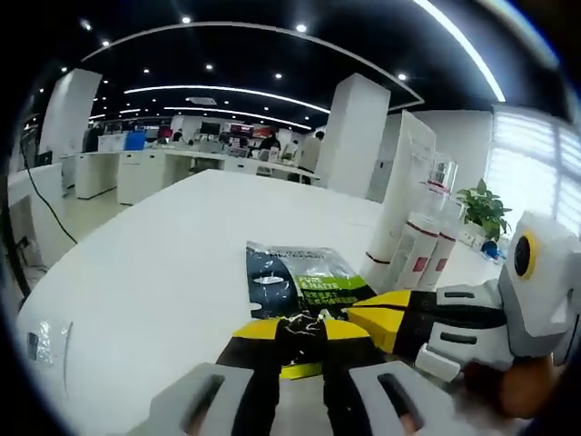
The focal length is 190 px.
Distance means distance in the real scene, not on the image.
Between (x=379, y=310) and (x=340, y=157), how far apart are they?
2.373m

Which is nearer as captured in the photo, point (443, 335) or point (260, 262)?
point (443, 335)

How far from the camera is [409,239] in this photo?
18.3cm

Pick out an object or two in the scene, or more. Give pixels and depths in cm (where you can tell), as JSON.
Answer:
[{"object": "tall white tube", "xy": [399, 196], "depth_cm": 20.2}, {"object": "white bench", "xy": [163, 263], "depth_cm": 16.6}, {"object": "green-and-dark sachet", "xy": [303, 289]}]

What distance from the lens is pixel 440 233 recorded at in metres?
0.167

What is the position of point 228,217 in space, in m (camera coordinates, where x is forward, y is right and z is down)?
(0.422, -0.162, -0.027)

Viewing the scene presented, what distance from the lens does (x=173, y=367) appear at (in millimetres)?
71

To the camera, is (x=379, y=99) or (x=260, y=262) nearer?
(x=260, y=262)

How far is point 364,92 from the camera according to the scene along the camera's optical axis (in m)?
2.057

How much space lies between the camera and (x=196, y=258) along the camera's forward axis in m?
0.206

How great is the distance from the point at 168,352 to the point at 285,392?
0.074 meters

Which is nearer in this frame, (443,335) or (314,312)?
(443,335)

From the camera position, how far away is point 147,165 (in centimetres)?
193.9

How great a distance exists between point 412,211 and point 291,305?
16.7 centimetres

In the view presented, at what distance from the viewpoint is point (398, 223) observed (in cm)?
20.6

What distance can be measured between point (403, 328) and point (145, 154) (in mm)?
3031

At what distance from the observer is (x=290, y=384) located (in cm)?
8.7

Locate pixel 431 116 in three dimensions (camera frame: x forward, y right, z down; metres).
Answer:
(2.156, 2.167, -1.834)
